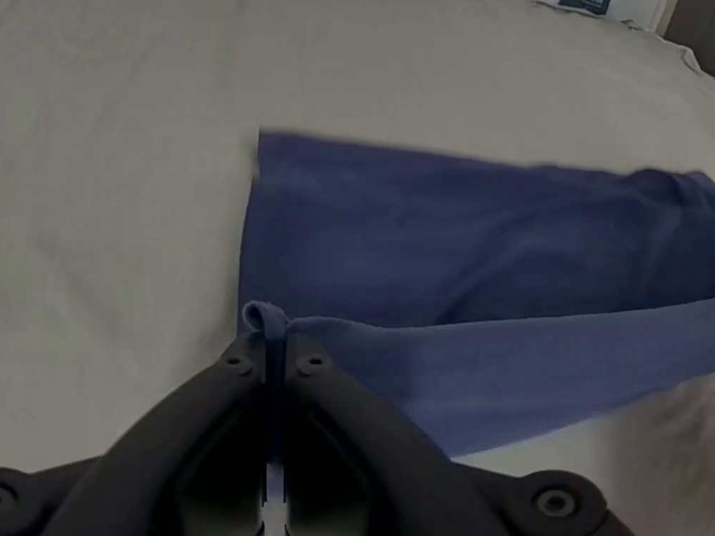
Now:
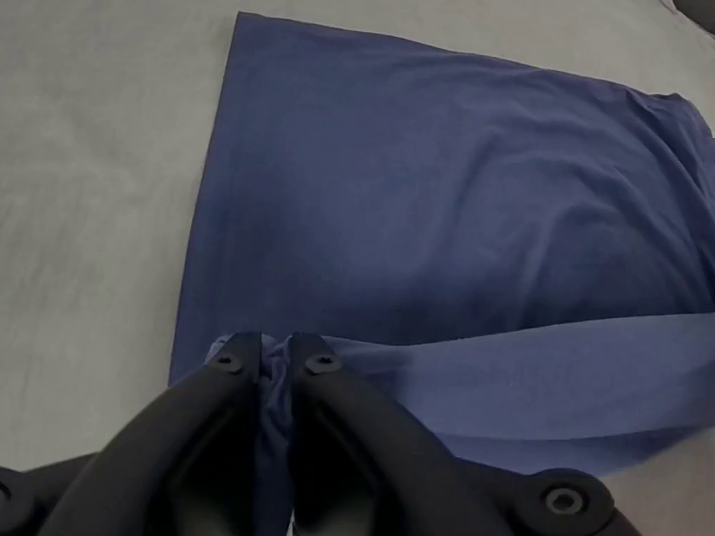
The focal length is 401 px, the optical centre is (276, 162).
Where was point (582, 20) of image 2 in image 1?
[611, 105]
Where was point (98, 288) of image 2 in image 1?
hidden
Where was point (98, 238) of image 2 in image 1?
[102, 427]
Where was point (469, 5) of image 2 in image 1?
[496, 109]
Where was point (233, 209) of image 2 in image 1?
hidden
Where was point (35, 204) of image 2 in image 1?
[35, 380]
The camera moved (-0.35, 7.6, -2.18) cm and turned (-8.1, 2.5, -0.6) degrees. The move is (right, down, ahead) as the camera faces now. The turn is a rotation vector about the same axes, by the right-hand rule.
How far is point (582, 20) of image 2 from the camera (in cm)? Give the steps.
Same point in image 1: (611, 105)
Lens distortion: too large to triangulate
Estimated depth ≈ 46.3 cm
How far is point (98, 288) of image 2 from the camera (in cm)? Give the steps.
Same point in image 1: hidden, so can't triangulate
Estimated depth ≈ 19.6 cm
